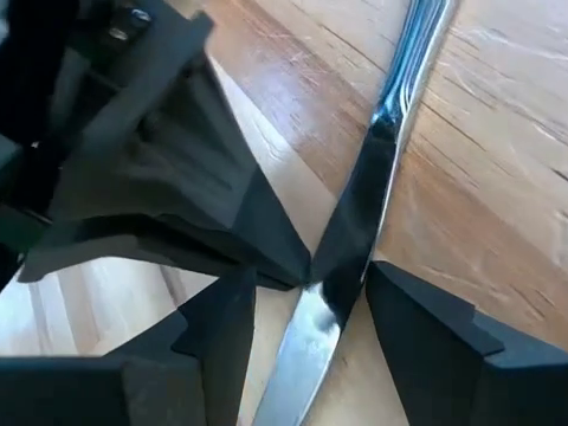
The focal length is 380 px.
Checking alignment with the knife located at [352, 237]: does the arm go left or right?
right
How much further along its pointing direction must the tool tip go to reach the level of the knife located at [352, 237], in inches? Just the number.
0.4
